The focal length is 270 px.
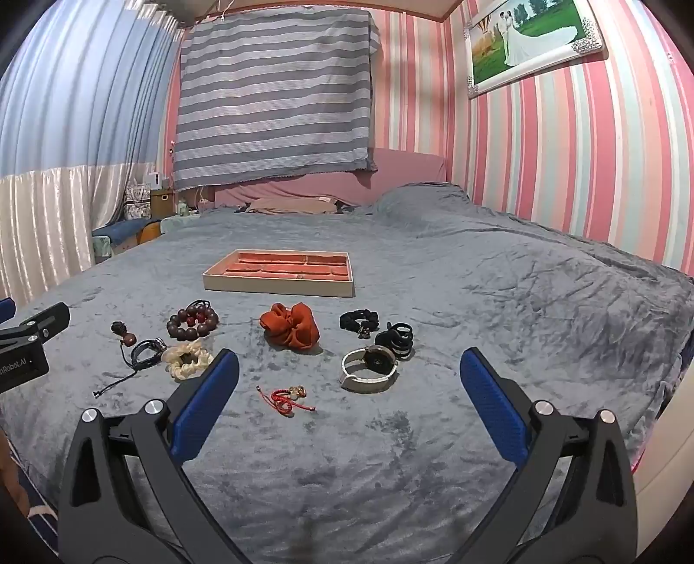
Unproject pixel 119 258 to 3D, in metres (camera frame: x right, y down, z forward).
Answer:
(-0.826, -0.065, 0.713)

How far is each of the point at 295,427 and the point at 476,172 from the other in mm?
1999

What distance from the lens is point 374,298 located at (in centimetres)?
55.1

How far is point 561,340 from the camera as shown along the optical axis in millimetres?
343

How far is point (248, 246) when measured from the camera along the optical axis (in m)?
0.92

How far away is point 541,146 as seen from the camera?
3.326 feet

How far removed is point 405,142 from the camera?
2.15 metres

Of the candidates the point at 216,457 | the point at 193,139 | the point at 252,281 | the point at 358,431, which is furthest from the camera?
the point at 193,139

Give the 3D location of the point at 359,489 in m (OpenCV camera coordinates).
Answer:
(0.011, 0.178, 0.172)

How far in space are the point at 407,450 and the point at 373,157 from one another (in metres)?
2.20

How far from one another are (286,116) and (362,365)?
2142 millimetres

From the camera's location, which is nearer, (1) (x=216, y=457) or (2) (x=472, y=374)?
(2) (x=472, y=374)

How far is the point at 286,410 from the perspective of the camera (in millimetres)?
254

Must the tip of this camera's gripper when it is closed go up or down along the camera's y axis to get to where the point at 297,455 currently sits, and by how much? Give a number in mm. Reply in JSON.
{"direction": "down", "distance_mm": 126}

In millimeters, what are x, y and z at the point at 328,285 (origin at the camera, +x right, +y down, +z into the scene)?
(-37, 19, 548)

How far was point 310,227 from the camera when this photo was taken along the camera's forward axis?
131.3 centimetres

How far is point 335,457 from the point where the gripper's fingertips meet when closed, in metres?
0.15

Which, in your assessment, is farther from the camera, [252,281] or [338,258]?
[338,258]

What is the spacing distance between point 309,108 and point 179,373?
7.154ft

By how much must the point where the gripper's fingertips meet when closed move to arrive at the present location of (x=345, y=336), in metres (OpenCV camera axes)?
(-0.004, 0.058, 0.284)

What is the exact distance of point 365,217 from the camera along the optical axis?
1.75 meters

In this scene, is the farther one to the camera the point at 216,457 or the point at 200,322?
the point at 200,322

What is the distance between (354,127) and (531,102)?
1360mm

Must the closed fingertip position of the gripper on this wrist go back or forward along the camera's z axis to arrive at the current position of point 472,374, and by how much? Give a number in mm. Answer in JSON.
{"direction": "back", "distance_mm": 31}

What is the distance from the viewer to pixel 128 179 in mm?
1655

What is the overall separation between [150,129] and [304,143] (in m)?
1.60

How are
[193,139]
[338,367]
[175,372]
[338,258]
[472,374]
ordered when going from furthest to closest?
1. [193,139]
2. [338,258]
3. [338,367]
4. [175,372]
5. [472,374]
